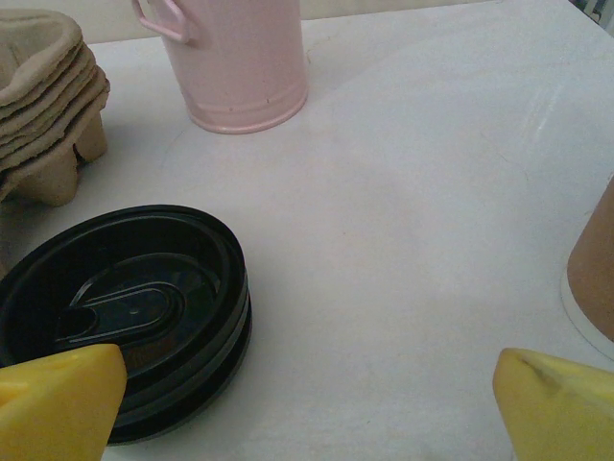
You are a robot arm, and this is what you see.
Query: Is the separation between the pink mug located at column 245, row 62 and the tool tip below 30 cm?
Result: yes
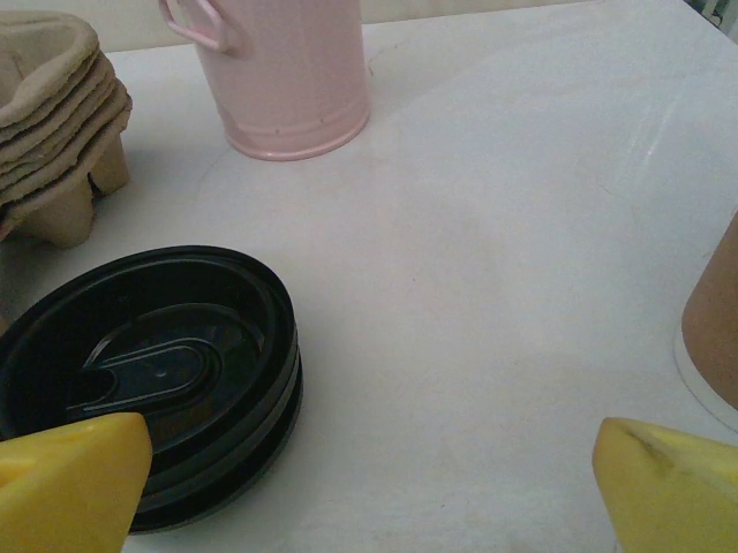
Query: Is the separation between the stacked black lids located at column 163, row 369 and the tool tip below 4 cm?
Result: no
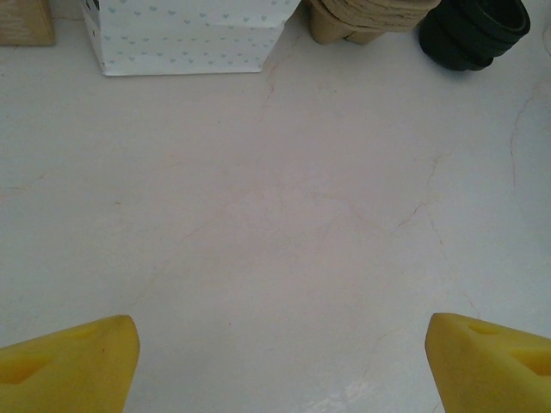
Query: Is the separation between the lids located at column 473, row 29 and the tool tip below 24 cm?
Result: no
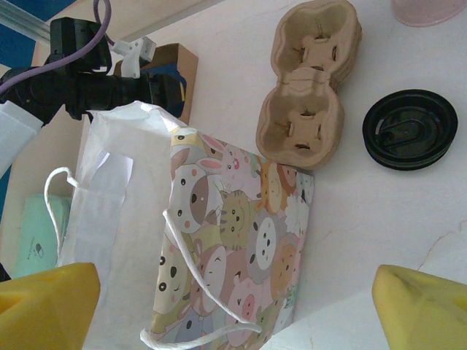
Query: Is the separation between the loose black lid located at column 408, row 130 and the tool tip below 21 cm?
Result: no
